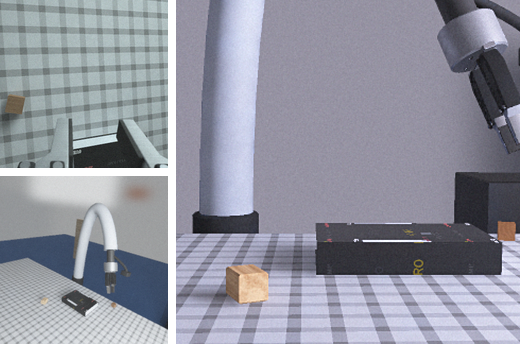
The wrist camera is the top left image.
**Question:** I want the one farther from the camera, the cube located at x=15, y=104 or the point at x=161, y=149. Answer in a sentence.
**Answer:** Between the cube located at x=15, y=104 and the point at x=161, y=149, the more distant from the lens is the point at x=161, y=149.

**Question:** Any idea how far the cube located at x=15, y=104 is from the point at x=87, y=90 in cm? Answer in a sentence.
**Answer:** The distance of the cube located at x=15, y=104 from the point at x=87, y=90 is about 11.0 centimeters.

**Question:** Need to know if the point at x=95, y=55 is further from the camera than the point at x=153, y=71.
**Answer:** no

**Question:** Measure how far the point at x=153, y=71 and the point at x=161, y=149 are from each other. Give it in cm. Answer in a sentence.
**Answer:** The distance separating the point at x=153, y=71 and the point at x=161, y=149 is roughly 14.4 centimeters.

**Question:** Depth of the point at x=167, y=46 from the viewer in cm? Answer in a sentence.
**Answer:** Measured from the camera, the point at x=167, y=46 is 29.7 centimeters away.

